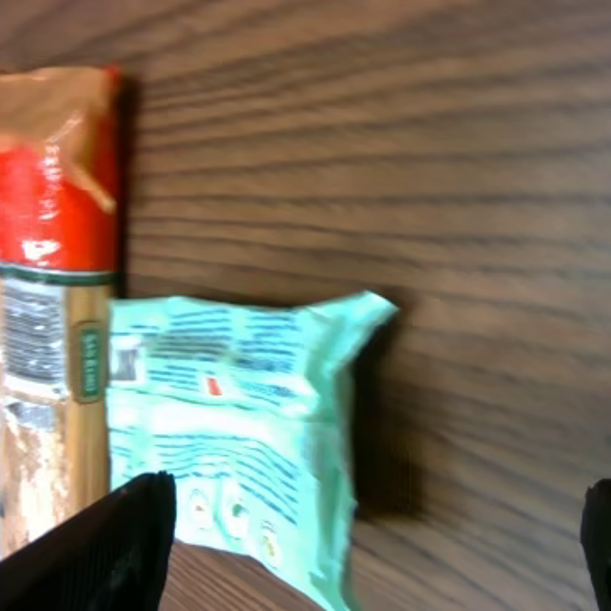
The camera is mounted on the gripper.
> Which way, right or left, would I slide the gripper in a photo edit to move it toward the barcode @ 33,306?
left
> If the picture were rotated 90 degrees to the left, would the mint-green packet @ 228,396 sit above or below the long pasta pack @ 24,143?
above
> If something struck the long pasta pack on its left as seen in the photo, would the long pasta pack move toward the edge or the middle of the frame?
the middle
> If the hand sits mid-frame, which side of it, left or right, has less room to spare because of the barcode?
left
